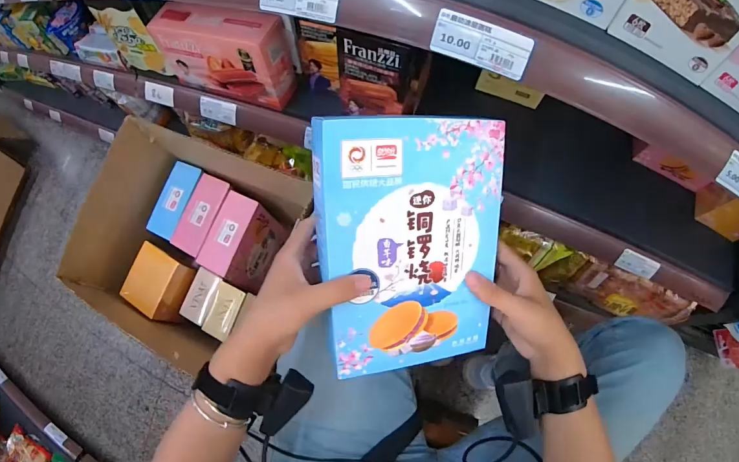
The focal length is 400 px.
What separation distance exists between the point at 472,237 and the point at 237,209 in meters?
0.53

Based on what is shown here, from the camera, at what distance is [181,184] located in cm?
75.6

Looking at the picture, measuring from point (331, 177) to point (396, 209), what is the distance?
0.06 m

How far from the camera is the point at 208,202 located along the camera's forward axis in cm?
74.5

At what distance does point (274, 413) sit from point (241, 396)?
1.68 inches

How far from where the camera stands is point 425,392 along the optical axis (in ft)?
3.18

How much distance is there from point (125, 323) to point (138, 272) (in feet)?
0.38

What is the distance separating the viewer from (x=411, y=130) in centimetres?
30.1

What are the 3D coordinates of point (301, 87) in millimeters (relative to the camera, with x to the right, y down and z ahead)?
(-111, -226, 599)

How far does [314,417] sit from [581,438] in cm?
31.4

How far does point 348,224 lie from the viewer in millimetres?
310

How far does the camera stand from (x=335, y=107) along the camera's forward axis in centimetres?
61.6

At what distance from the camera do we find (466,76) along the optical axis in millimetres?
613

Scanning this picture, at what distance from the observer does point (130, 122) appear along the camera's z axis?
0.59 metres

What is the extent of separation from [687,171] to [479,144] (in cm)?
52.0

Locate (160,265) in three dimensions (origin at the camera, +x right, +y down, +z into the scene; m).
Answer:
(-0.404, 0.064, 0.694)

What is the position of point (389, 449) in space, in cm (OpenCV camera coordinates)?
(2.1, 27.9, 45.6)

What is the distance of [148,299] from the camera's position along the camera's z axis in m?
0.68
